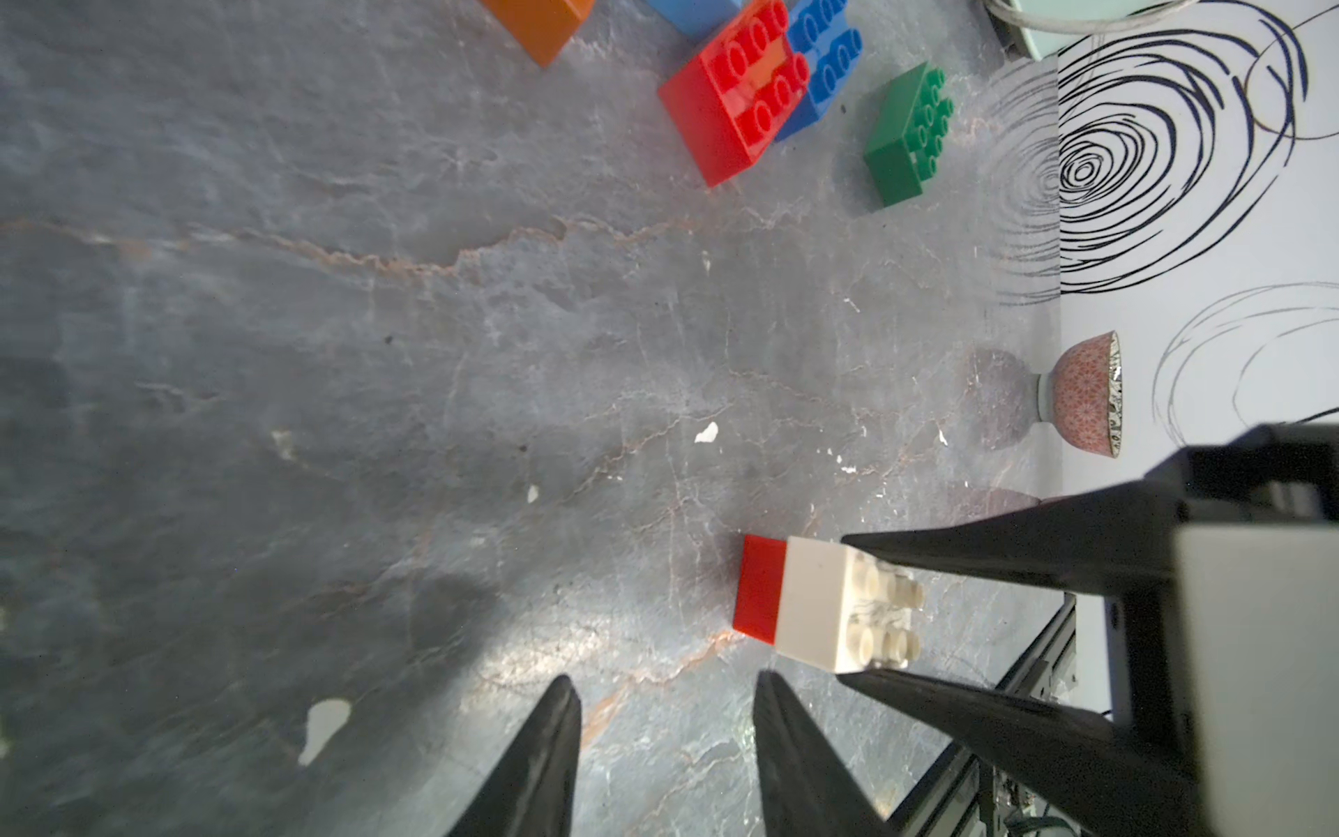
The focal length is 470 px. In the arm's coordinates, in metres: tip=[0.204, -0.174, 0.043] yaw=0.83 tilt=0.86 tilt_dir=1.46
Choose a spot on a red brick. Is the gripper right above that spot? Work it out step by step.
Red brick: pixel (758, 595)
Where the gripper would land: (569, 632)
Error right in the picture ≈ 0.067 m
Error up in the picture ≈ -0.004 m
Picture right, in the arm's axes = (cos(yaw), sin(yaw)) = (cos(0.83), sin(0.83)) = (0.675, 0.738)
Picture up, in the arm's axes = (-sin(yaw), cos(yaw)) = (-0.738, 0.675)
Move = error right × picture right + error up × picture up = 0.067 × (0.675, 0.738) + (-0.004) × (-0.738, 0.675) = (0.048, 0.047) m
Target = tip + move = (0.204, -0.174) + (0.048, 0.047) = (0.252, -0.127) m
Length of the move = √(0.048² + 0.047²) = 0.067 m
Lined up (within 0.02 m)? 0.067 ≥ 0.02, so no
